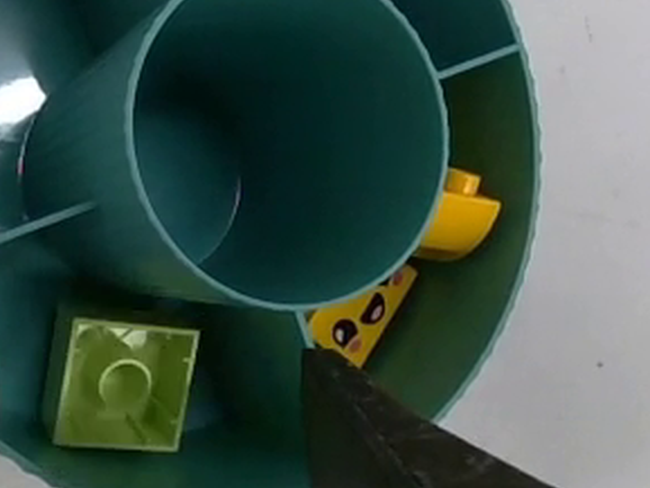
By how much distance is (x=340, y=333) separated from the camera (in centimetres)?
22.2

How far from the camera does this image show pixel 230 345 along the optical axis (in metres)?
0.215

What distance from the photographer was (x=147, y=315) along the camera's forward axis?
20.3 cm

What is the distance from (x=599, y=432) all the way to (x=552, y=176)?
0.322ft

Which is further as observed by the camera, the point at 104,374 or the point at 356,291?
the point at 104,374

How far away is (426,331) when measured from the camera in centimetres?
22.0

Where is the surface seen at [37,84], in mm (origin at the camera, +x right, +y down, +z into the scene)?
(-76, -42, 226)

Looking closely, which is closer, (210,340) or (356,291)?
(356,291)

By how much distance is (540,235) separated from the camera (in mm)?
335

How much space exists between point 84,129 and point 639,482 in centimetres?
27.9

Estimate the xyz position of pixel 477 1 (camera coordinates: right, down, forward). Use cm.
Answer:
(3.4, -5.5, 20.9)

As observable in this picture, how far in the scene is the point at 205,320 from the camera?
0.219m

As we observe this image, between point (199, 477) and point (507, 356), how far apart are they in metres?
0.166

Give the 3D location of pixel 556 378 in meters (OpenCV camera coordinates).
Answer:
(0.083, 0.050, 0.339)

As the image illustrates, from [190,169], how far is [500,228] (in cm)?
8.3

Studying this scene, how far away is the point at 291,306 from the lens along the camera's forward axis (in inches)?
6.07

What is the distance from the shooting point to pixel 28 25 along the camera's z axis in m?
0.224

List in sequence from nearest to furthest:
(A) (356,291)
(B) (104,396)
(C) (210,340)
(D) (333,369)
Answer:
(D) (333,369) < (A) (356,291) < (B) (104,396) < (C) (210,340)

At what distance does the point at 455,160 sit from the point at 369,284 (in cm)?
7.3

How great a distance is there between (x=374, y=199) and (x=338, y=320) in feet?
0.158

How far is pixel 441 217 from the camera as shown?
0.682 ft

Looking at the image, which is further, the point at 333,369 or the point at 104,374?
the point at 104,374

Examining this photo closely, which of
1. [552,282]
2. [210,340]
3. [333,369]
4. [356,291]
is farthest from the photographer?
[552,282]
